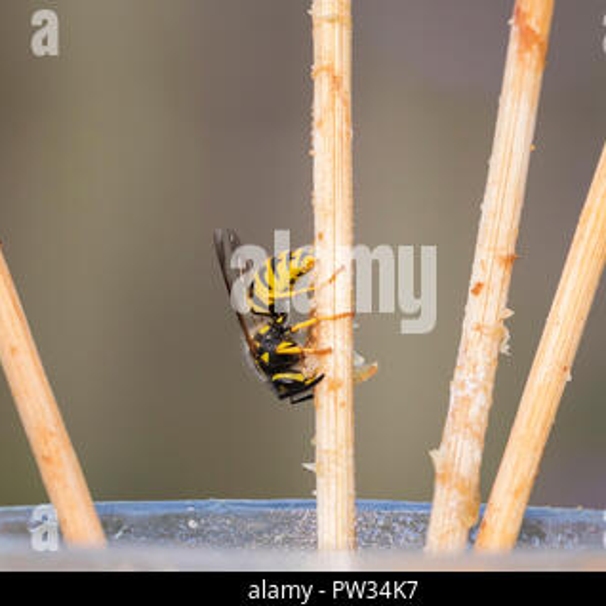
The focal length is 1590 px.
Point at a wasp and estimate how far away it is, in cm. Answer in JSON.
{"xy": [273, 319], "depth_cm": 14.2}
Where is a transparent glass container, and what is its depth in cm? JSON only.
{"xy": [296, 540], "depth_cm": 12.1}
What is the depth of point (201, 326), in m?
0.204
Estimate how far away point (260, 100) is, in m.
0.204
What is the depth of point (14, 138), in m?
0.198
